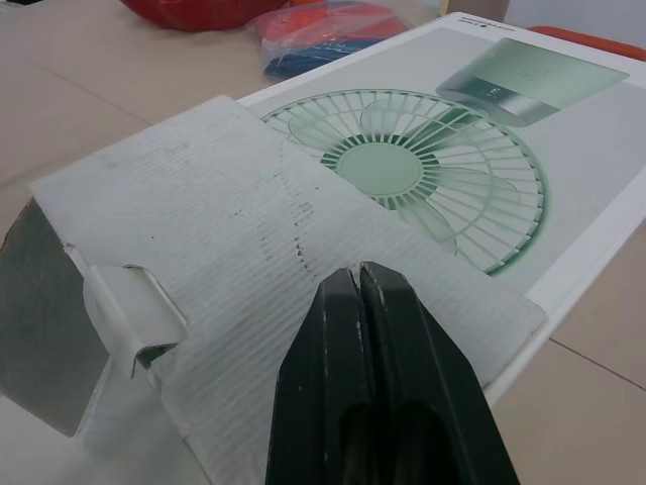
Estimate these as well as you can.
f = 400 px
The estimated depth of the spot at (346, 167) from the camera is 14.6 cm.
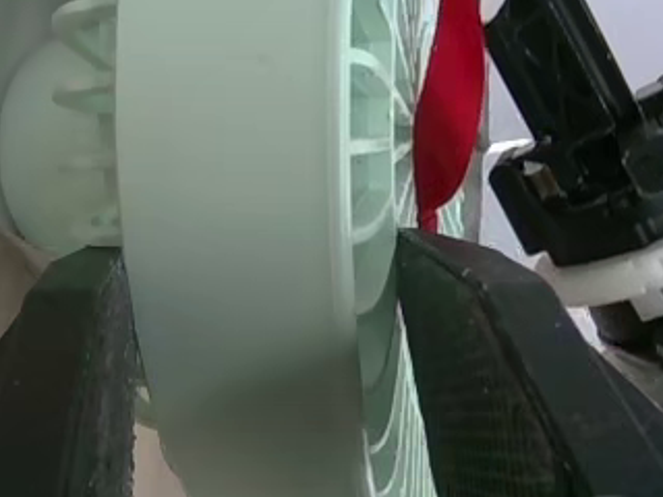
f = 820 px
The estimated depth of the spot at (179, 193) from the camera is 8.0 cm.
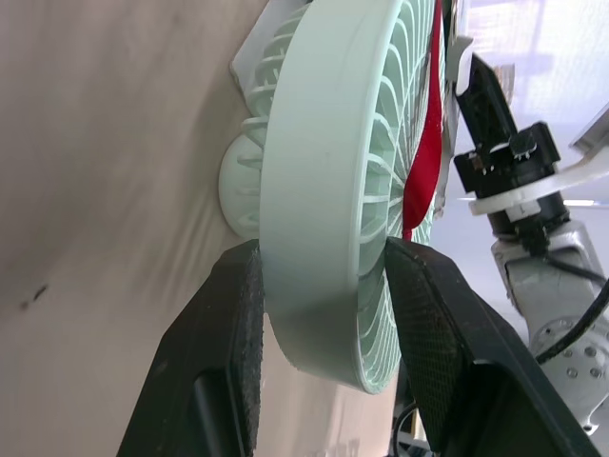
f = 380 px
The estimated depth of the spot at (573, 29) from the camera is 82.6 cm.
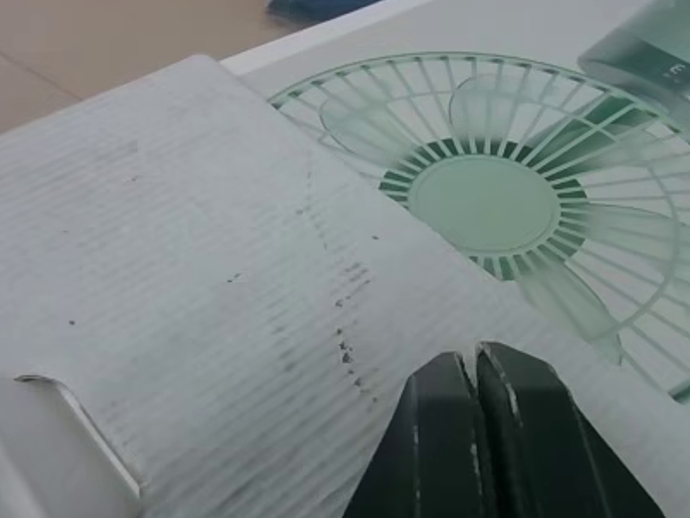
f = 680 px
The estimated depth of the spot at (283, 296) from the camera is 12.1 cm.
